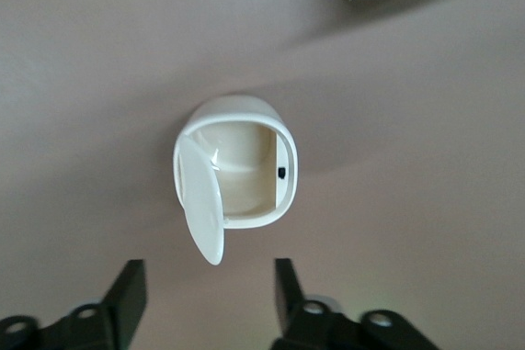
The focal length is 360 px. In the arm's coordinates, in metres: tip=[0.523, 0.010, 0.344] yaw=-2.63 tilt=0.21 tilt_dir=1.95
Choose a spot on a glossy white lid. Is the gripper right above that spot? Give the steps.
Glossy white lid: at (200, 190)
Going straight down, the gripper lands at: (231, 123)
Gap right in the picture ≈ -0.035 m
Gap up in the picture ≈ -0.072 m
Picture right, in the arm's axes = (cos(yaw), sin(yaw)) = (cos(-2.63), sin(-2.63)) = (-0.872, -0.490)
Picture up, in the arm's axes = (-sin(yaw), cos(yaw)) = (0.490, -0.872)
Move = gap right × picture right + gap up × picture up = -0.035 × (-0.872, -0.490) + (-0.072) × (0.490, -0.872) = (-0.005, 0.080) m
Target = tip + move = (0.523, 0.010) + (-0.005, 0.080) = (0.518, 0.090) m
Distance to move = √((-0.005)² + 0.080²) = 0.080 m
Lined up (within 0.02 m)? 0.080 ≥ 0.02, so no
